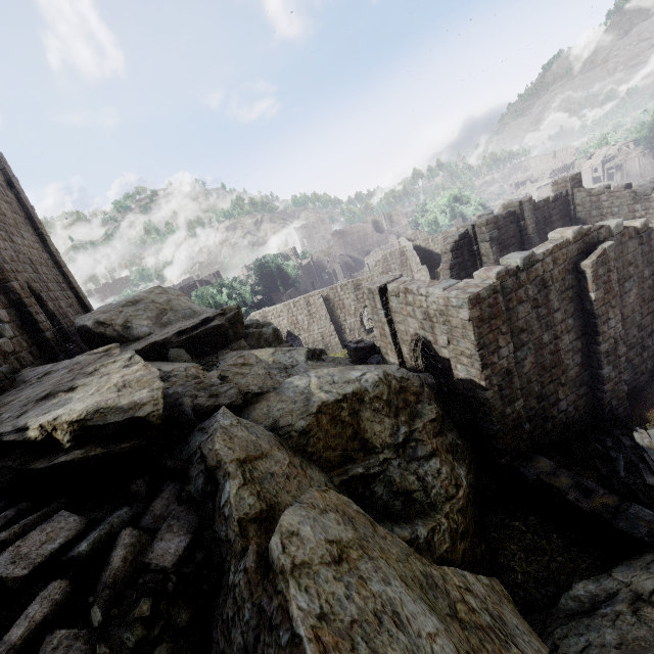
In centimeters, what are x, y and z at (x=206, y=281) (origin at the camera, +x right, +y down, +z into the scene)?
(-2054, -778, 5594)

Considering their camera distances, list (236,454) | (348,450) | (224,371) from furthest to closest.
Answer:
(224,371)
(348,450)
(236,454)

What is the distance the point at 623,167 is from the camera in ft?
254

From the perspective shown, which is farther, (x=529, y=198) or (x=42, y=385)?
(x=529, y=198)

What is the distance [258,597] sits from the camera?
2.89 m

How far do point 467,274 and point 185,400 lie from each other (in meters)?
19.0

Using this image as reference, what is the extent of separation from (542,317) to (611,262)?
10.3 ft

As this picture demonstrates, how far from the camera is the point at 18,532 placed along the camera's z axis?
423cm

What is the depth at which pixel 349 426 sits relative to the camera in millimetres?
7262

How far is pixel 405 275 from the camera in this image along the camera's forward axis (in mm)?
39531

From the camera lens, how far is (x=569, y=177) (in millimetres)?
22859

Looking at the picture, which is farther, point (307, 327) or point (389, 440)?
point (307, 327)

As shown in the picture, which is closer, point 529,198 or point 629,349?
point 629,349

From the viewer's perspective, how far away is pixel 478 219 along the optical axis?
20.3 meters

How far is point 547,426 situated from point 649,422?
3886mm

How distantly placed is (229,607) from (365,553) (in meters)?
1.52

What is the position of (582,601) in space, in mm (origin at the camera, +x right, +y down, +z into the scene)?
(5599, 6001, 7152)

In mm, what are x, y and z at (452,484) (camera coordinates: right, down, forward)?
(2849, 3593, 7441)

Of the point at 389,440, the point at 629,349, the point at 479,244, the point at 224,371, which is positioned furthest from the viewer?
the point at 479,244

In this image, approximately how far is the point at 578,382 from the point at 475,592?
1005 centimetres

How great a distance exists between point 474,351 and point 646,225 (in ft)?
29.2

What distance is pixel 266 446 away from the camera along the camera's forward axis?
5.95 meters

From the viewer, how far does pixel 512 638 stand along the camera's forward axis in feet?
14.5
